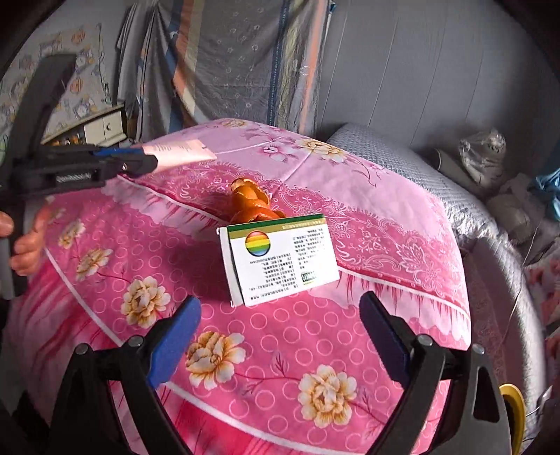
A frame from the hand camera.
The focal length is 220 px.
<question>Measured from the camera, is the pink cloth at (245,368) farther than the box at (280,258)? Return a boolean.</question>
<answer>False</answer>
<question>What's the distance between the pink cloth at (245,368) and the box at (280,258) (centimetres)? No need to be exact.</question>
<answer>9</answer>
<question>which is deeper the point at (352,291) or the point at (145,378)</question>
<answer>point at (352,291)</answer>
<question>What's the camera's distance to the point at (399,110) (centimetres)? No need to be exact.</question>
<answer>133</answer>
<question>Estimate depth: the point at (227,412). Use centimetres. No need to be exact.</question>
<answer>11</answer>
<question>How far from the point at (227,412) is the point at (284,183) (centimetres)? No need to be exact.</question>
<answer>31</answer>
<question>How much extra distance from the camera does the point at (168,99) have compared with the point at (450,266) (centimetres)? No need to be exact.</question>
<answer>113</answer>
